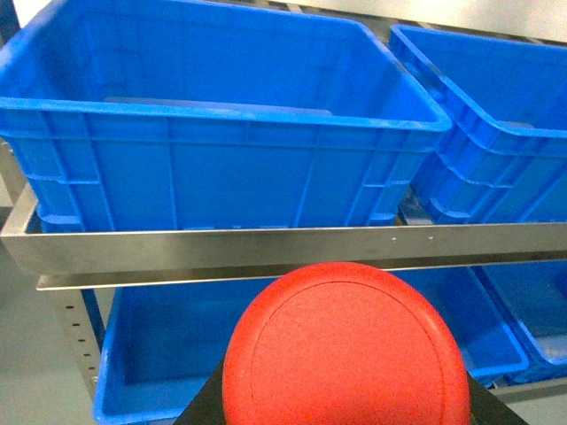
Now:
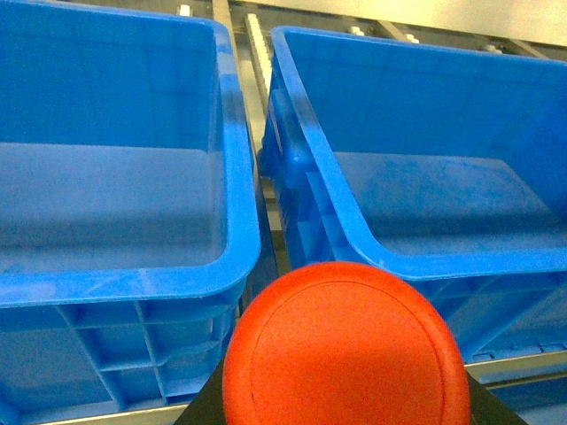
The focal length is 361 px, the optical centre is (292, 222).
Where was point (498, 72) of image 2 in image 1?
[534, 55]
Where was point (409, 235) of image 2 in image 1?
hidden
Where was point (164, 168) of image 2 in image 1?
hidden
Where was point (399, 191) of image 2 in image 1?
hidden
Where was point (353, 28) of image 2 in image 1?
hidden
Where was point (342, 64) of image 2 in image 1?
[430, 49]
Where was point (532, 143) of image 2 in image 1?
[556, 110]
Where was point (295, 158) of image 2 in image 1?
[437, 96]
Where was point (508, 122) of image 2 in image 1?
[538, 94]
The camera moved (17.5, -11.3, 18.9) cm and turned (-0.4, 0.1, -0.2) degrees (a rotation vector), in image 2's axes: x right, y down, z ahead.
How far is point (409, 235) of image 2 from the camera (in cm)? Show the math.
Same point in image 1: hidden, so can't triangulate
Depth by eye ≈ 43.7 cm
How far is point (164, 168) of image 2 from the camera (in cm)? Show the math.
Same point in image 1: hidden, so can't triangulate
Depth by eye ≈ 41.9 cm
